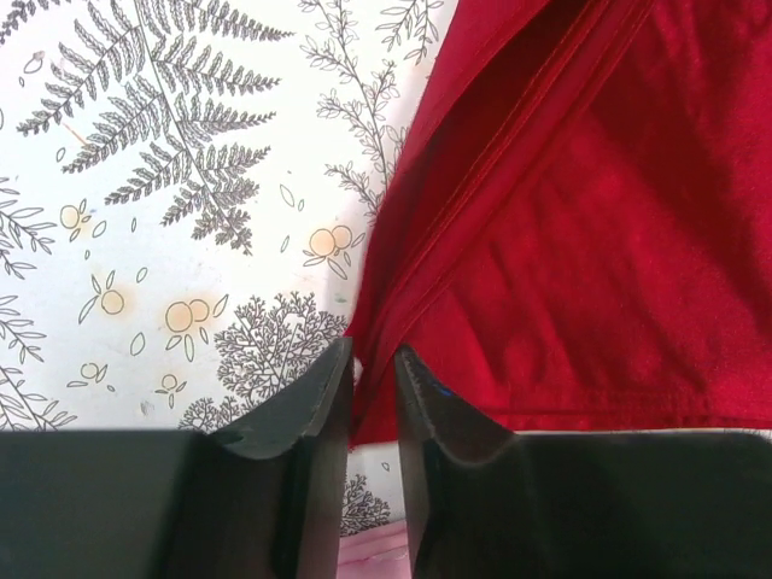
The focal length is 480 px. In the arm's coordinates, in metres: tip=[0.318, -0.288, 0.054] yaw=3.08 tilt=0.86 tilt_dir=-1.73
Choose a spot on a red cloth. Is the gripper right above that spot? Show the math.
Red cloth: pixel (569, 252)
Going straight down, the gripper lands at: (364, 340)
Offset right in the picture ≈ 0.082 m
Offset up in the picture ≈ 0.035 m
Picture right, in the arm's axes = (cos(yaw), sin(yaw)) = (cos(3.08), sin(3.08)) = (-0.998, 0.062)
Picture up, in the arm's axes = (-sin(yaw), cos(yaw)) = (-0.062, -0.998)
Move = offset right × picture right + offset up × picture up = 0.082 × (-0.998, 0.062) + 0.035 × (-0.062, -0.998) = (-0.084, -0.030) m
New position = tip + move = (0.318, -0.288) + (-0.084, -0.030) = (0.234, -0.318) m
Distance to move = √((-0.084)² + (-0.030)²) = 0.089 m
Lined up (within 0.02 m)? 0.089 ≥ 0.02, so no
